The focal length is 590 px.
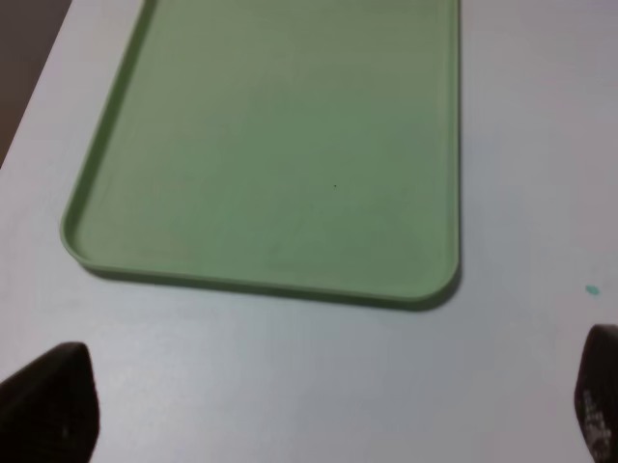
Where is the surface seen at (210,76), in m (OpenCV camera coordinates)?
(-0.079, -0.123, 0.474)

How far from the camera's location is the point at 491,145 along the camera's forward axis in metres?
0.44

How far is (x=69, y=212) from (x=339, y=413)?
223 millimetres

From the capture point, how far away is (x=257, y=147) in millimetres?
437

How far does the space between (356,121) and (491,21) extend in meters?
0.16

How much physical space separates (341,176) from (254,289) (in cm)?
10.7

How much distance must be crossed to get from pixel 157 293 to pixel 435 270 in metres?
0.18

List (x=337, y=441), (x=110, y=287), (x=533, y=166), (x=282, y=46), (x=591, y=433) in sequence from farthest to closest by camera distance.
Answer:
(x=282, y=46)
(x=533, y=166)
(x=110, y=287)
(x=337, y=441)
(x=591, y=433)

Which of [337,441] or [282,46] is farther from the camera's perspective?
[282,46]

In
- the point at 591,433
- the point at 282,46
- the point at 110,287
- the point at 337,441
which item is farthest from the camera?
the point at 282,46

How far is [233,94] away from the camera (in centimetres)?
46.5

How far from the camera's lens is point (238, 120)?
0.45 metres

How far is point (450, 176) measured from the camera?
0.42 m

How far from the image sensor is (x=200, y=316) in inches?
14.57

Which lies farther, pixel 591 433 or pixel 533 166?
pixel 533 166

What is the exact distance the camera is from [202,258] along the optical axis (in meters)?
0.39

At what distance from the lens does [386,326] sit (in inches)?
14.41

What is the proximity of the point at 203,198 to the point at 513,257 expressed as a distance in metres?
0.21

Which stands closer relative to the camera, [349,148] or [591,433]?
[591,433]

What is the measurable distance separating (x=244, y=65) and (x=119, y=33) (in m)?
0.12

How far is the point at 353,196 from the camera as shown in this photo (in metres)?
0.41

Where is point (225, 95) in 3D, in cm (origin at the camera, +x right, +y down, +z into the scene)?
(-6.5, -10.5, 46.4)

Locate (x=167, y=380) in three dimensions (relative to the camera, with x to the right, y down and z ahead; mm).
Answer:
(-83, 90, 350)
